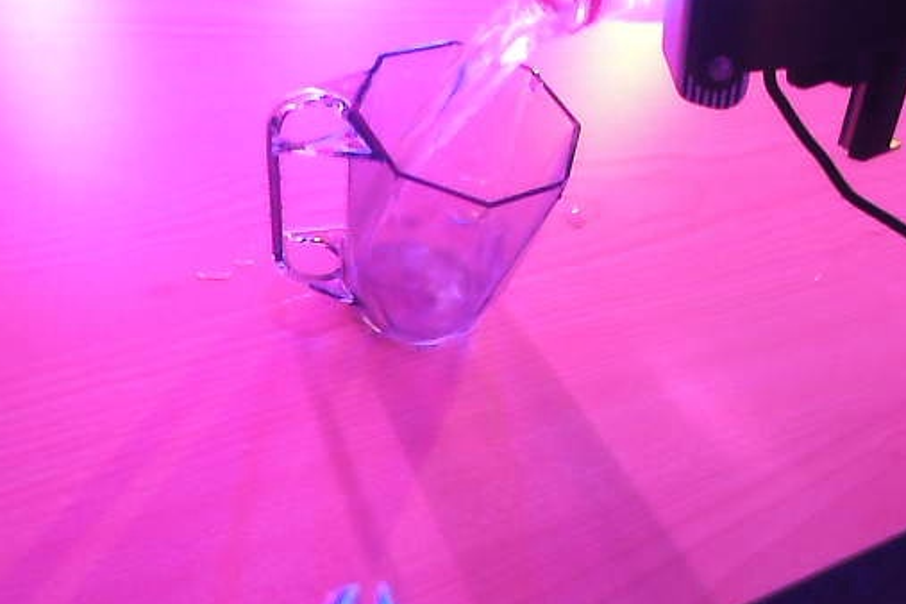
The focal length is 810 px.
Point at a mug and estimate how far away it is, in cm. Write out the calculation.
Pixel: (451, 249)
Edges: (290, 98), (526, 244)
Apparent size = sqrt((526 - 290)^2 + (244 - 98)^2) = 278 px
Physical size: about 9.8 cm
Depth = focal length * physical size / apparent size = 810 * 9.8 / 278 = 28.6 cm
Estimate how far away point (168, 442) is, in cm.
29.8
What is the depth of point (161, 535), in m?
0.279
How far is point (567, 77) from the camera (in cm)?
48.3
